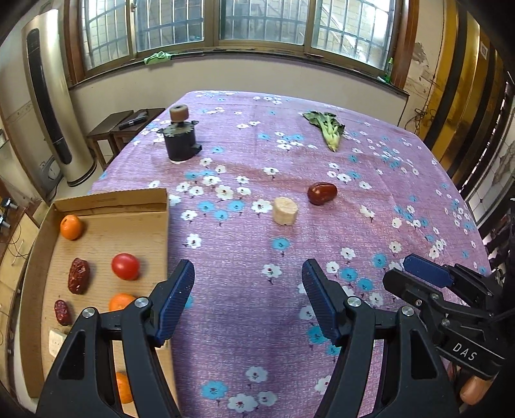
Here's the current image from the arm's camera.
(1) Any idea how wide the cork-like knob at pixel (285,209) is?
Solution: 31 millimetres
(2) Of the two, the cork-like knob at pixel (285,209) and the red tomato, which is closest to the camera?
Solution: The red tomato
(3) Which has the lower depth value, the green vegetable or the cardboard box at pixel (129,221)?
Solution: The cardboard box
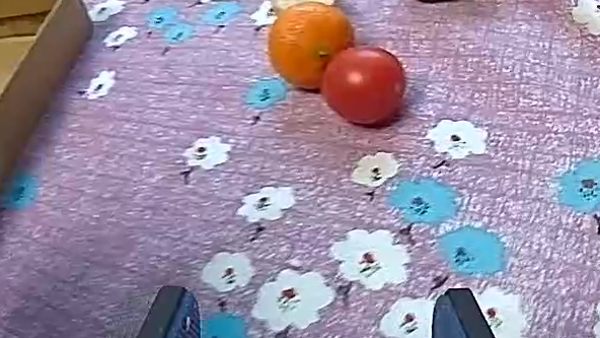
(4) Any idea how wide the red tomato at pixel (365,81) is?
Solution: 32 millimetres
